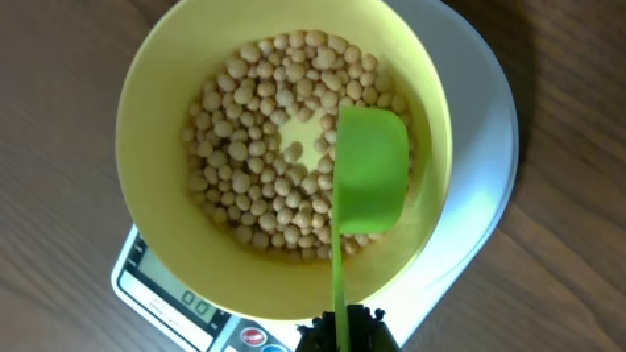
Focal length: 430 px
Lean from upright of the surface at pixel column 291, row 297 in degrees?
17
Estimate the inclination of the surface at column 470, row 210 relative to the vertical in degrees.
82
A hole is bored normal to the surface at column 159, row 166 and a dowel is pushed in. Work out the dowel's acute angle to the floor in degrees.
22
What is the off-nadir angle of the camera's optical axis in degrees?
15
